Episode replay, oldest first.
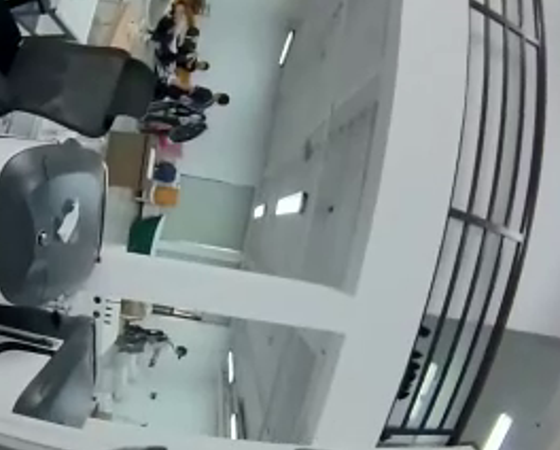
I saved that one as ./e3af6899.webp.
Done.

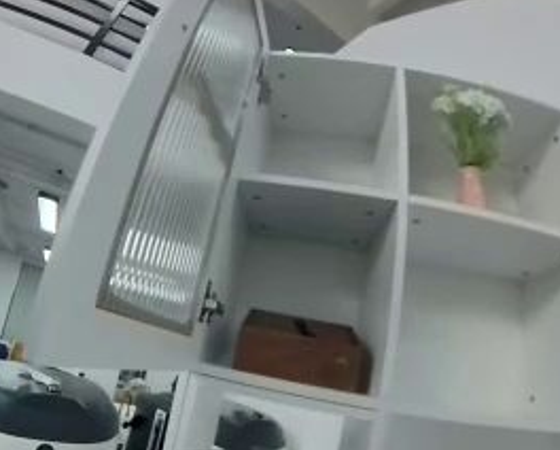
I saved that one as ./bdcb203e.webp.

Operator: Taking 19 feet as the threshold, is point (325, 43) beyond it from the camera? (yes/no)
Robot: no
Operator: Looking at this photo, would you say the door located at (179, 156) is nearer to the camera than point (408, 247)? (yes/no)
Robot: yes
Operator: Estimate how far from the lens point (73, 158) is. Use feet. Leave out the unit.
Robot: 7.8
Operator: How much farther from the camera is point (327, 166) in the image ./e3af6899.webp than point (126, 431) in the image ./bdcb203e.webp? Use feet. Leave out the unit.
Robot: 6.4
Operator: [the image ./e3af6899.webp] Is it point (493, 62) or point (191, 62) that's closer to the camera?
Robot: point (493, 62)
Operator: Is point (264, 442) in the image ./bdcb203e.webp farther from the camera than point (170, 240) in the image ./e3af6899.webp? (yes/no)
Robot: no
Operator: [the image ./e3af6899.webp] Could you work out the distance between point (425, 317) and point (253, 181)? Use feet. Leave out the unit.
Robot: 16.8
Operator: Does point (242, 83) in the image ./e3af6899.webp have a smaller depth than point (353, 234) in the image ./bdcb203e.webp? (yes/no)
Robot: no
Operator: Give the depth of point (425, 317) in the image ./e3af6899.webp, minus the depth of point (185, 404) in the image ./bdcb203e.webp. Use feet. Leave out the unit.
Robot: 5.4
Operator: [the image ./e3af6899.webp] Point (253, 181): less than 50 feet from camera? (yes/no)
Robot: yes
